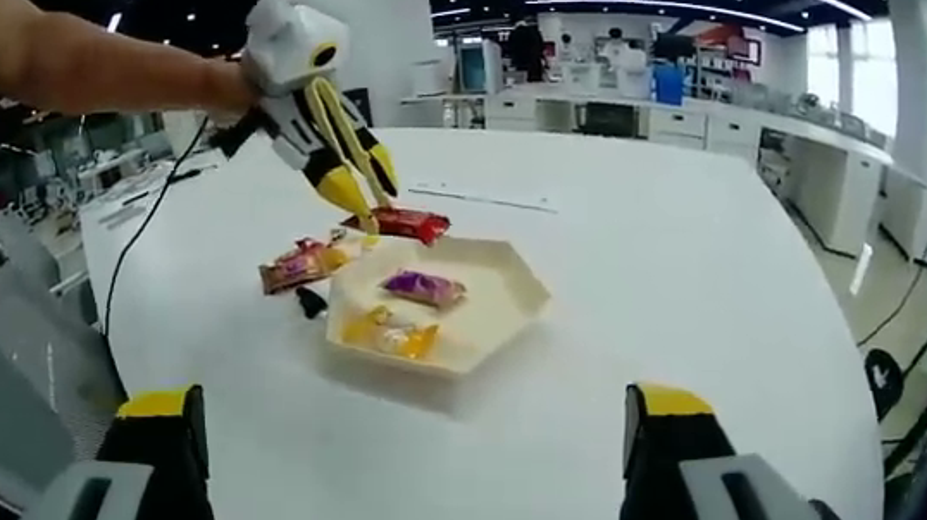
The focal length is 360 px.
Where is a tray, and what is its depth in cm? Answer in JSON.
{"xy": [500, 312], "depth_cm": 33.4}
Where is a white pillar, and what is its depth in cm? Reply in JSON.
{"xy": [371, 28], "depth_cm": 278.7}
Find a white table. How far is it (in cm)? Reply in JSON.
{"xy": [595, 381], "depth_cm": 24.2}
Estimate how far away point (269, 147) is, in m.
1.50
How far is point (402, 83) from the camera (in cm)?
317.4
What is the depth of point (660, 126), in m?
1.80
